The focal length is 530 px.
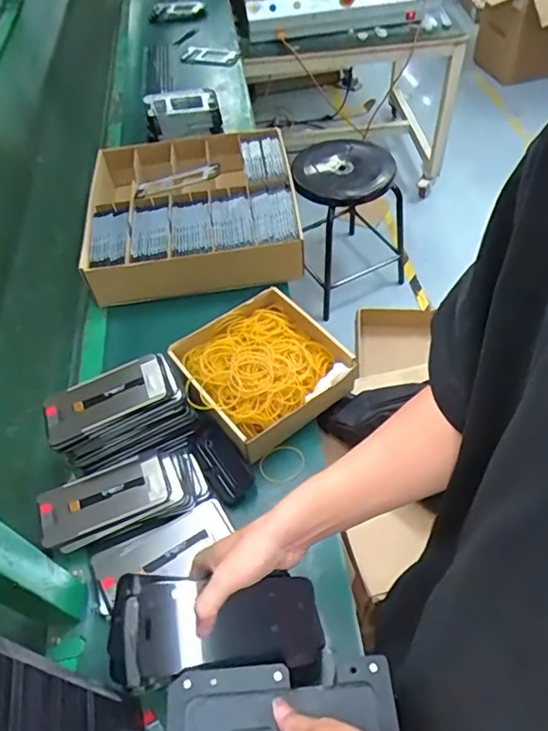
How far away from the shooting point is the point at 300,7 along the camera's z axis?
5.895 ft

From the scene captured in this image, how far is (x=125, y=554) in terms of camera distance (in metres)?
0.631

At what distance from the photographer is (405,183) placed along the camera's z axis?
2308mm

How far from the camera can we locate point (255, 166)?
994mm

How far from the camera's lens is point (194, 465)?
2.297 feet

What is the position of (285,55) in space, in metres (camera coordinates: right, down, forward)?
(0.039, -1.082, 1.856)

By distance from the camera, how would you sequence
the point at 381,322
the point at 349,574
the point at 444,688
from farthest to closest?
the point at 381,322, the point at 349,574, the point at 444,688

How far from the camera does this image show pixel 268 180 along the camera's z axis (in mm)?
977

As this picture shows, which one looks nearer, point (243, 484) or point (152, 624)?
point (152, 624)

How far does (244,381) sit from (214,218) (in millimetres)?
346

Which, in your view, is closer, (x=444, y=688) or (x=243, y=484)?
(x=444, y=688)

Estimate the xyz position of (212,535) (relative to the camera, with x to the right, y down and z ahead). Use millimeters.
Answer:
(-74, 206, 644)

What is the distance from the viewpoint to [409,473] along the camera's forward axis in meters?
0.472

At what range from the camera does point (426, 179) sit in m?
2.265

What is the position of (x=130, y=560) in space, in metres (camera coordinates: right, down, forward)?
(-0.169, 0.230, 0.627)

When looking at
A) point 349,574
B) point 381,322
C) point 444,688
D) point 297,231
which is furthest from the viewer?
point 381,322

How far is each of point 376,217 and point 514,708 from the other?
82.44 inches

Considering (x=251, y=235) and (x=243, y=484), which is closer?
(x=243, y=484)

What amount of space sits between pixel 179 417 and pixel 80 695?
1.133 ft

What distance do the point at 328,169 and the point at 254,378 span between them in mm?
1206

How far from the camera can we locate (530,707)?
292 mm

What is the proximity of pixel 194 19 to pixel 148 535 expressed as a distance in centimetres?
168.6

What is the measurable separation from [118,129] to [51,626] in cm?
111.7
